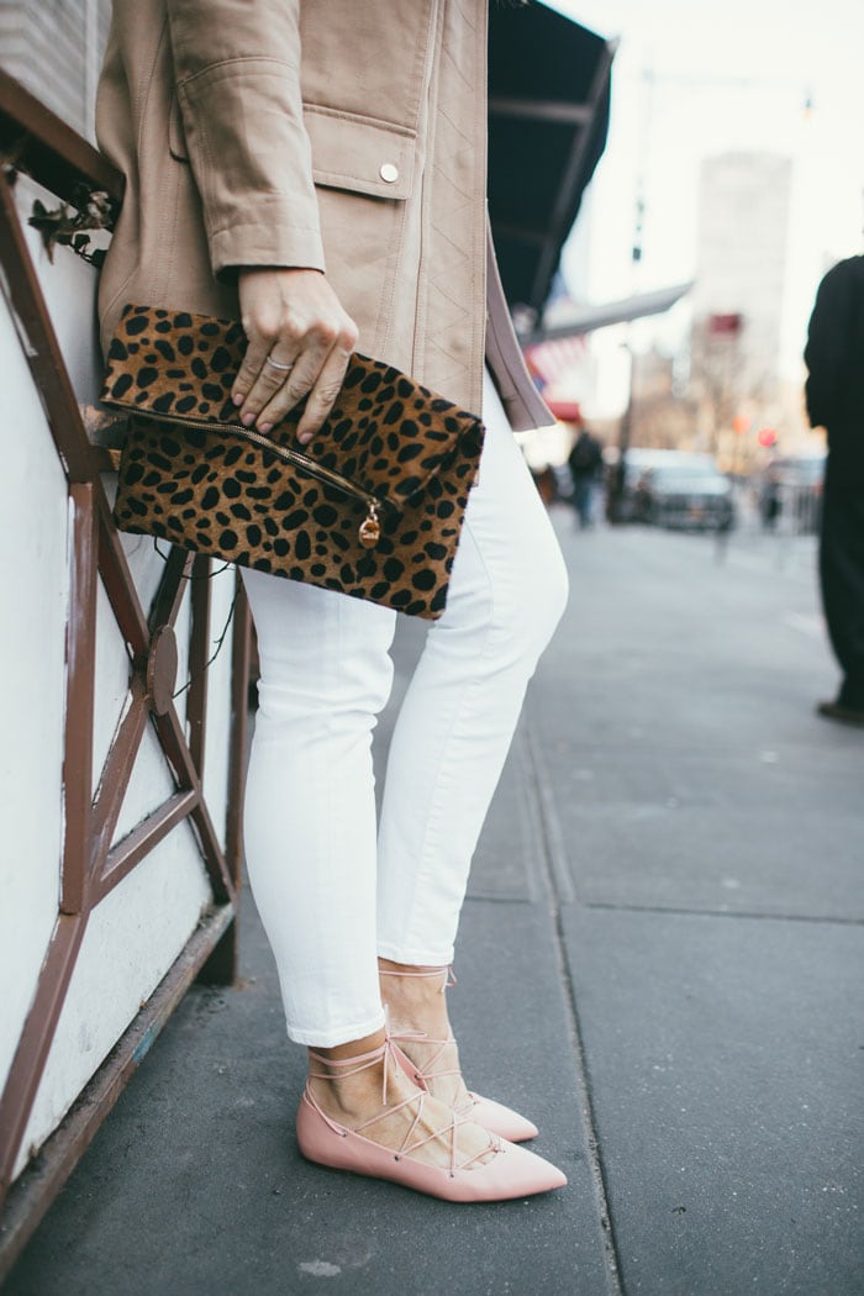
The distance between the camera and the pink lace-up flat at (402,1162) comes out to 1.49 meters.
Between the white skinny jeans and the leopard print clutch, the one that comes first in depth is the leopard print clutch.
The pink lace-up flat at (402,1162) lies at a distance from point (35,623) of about 0.58 meters.
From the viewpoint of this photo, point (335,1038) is 1.49 meters away.
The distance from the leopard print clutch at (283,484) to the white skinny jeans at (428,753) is 0.34 meters.
